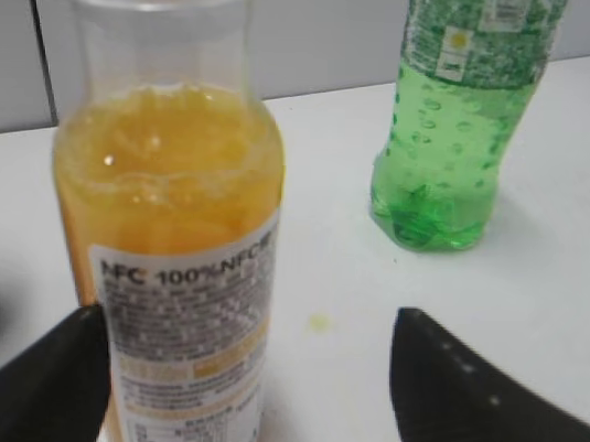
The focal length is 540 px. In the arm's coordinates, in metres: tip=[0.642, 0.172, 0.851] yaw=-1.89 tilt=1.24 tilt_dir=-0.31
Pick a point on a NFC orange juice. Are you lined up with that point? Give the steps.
NFC orange juice: at (172, 284)
Spot straight below the gripper: (248, 410)
Error right in the picture ≈ -0.015 m
Error up in the picture ≈ 0.001 m
Picture right, in the arm's axes = (cos(yaw), sin(yaw)) = (cos(-1.89), sin(-1.89)) = (-0.314, -0.949)
Picture up, in the arm's axes = (-sin(yaw), cos(yaw)) = (0.949, -0.314)
Move = error right × picture right + error up × picture up = -0.015 × (-0.314, -0.949) + 0.001 × (0.949, -0.314) = (0.006, 0.014) m
Goal = tip + move = (0.642, 0.172) + (0.006, 0.014) = (0.648, 0.186) m
Distance to move = √(0.006² + 0.014²) = 0.015 m
Lined up (within 0.02 m)? 0.015 < 0.02, so yes
